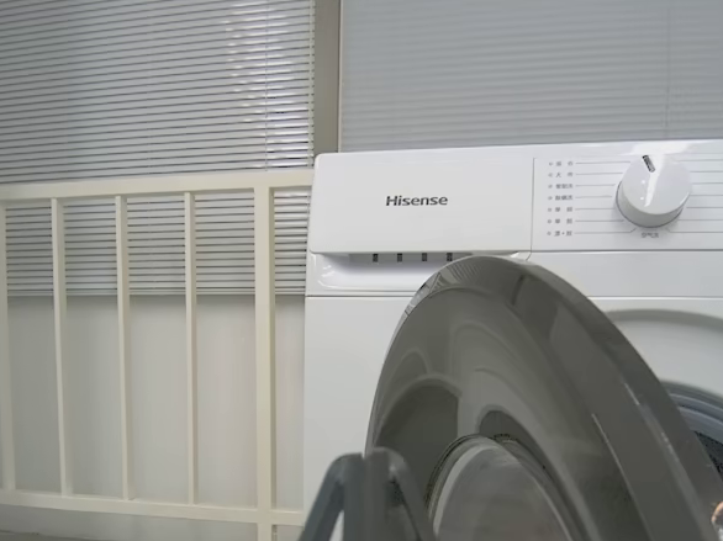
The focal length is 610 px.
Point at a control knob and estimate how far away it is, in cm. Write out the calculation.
Pixel: (655, 184)
Edges: (636, 224), (669, 159)
Apparent size = sqrt((669 - 636)**2 + (224 - 159)**2) = 73 px
Physical size ~ 5.6 cm
Depth = focal length * physical size / apparent size = 610 * 5.6 / 73 = 46.8 cm
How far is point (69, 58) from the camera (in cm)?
130.5
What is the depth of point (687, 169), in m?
0.483
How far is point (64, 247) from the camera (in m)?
1.265
